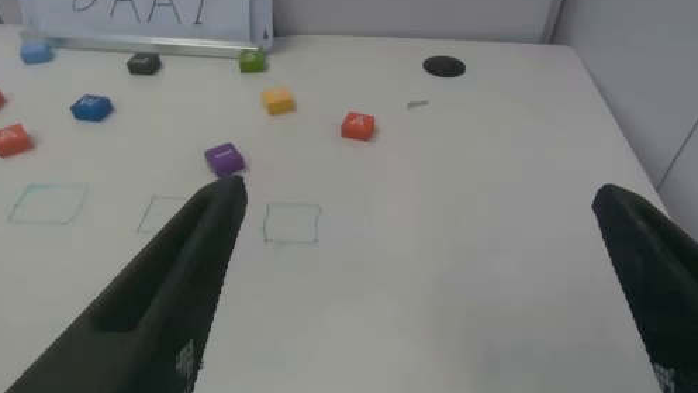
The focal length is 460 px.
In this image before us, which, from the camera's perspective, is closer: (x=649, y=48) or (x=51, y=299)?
(x=51, y=299)

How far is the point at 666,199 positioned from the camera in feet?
1.50

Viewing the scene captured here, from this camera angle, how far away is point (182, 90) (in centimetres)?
58.8

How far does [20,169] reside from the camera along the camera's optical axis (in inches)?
18.98

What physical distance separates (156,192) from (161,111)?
142mm

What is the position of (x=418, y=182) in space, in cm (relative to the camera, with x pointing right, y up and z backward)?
(7.1, 1.4, -45.8)

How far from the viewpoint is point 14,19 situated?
72.0 centimetres

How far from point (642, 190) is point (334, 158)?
0.32 metres

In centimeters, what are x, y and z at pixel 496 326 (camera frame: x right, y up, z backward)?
(11.3, -9.9, -33.9)

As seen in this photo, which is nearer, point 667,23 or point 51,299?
point 51,299

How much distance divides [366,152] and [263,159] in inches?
4.26

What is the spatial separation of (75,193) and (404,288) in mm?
329

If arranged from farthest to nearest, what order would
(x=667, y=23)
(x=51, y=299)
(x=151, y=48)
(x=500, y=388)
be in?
(x=151, y=48) → (x=667, y=23) → (x=51, y=299) → (x=500, y=388)

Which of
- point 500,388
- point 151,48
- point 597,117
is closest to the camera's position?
point 500,388

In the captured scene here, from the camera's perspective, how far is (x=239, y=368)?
1.058ft

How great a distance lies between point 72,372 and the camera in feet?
0.23

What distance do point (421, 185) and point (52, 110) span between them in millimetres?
438

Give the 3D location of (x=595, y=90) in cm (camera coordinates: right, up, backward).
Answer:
(32.3, 13.8, -57.7)

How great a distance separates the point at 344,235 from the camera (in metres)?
0.41

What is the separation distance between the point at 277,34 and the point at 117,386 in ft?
2.27

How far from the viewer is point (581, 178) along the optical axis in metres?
0.46

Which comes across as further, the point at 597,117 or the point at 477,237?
the point at 597,117

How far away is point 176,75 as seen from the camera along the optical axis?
0.61 metres
